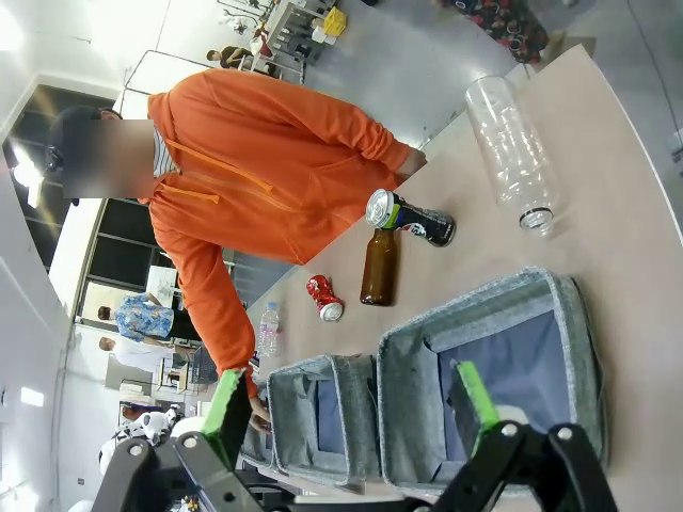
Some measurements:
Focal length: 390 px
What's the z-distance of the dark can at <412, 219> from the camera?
54.0 centimeters
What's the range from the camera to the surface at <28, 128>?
418.1 centimeters
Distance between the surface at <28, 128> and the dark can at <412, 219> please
646.4 centimeters
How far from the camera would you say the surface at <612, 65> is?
108.9 centimeters
